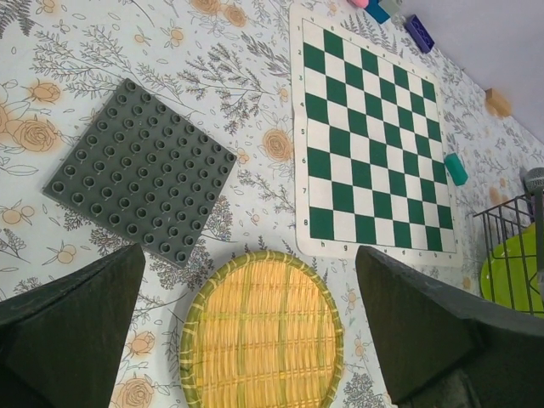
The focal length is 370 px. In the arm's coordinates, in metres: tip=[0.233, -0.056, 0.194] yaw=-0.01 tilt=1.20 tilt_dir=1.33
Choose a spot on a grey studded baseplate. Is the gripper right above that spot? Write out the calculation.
Grey studded baseplate: at (138, 178)
Going straight down, the gripper lands at: (131, 279)
Error right in the picture ≈ -0.004 m
Error up in the picture ≈ 0.086 m
Picture right, in the arm's axes = (cos(yaw), sin(yaw)) = (cos(-0.01), sin(-0.01)) = (1.000, -0.010)
Picture up, in the arm's axes = (-sin(yaw), cos(yaw)) = (0.010, 1.000)
Move = error right · picture right + error up · picture up = -0.004 · (1.000, -0.010) + 0.086 · (0.010, 1.000) = (-0.003, 0.086) m
Target = tip + move = (0.233, -0.056) + (-0.003, 0.086) = (0.230, 0.030) m
Length of the move = √((-0.003)² + 0.086²) = 0.086 m
Lined up (within 0.02 m)? 0.086 ≥ 0.02, so no
